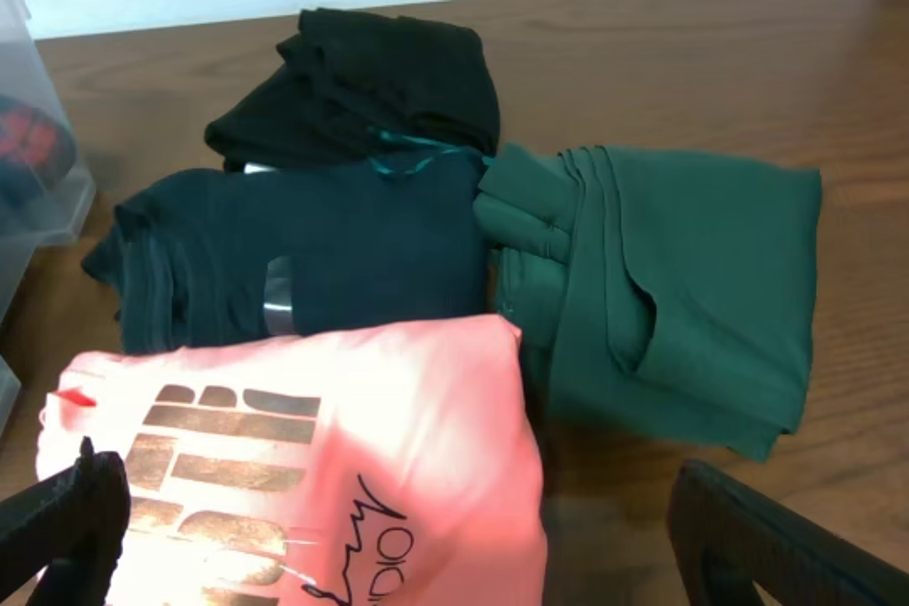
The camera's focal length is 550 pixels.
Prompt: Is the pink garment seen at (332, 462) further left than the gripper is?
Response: Yep

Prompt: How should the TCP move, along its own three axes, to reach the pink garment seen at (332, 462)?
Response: Left: 0.019 meters, then down: 0.039 meters, then forward: 0.055 meters

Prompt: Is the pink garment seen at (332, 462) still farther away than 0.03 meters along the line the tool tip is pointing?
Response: Yep

